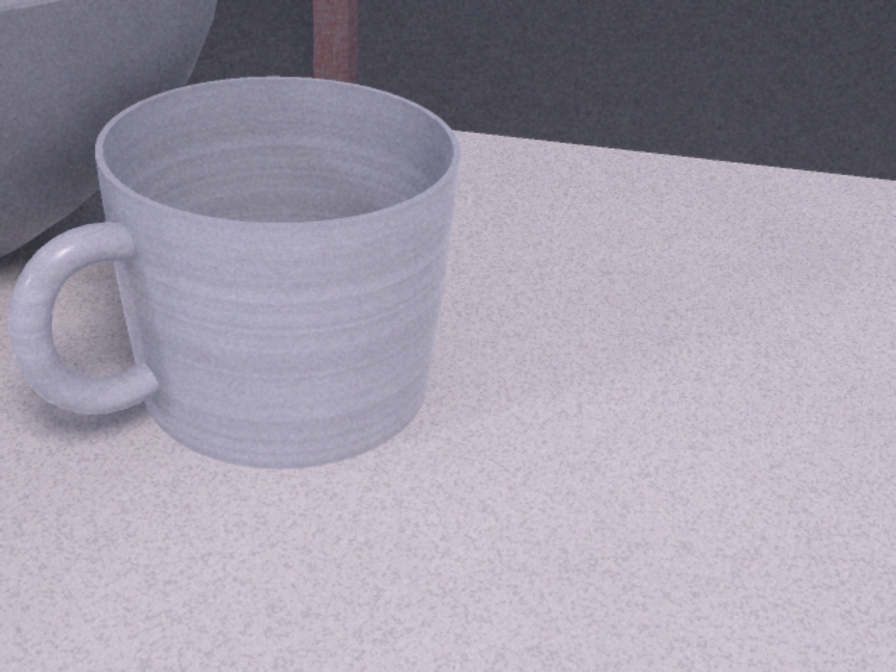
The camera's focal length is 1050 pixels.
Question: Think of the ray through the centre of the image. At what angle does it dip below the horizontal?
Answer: about 34°

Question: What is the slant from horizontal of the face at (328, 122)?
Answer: about 88°

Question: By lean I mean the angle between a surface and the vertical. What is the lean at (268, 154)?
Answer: about 3°

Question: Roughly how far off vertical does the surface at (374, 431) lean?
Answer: about 5°

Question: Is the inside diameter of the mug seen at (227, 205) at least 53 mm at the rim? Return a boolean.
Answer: true

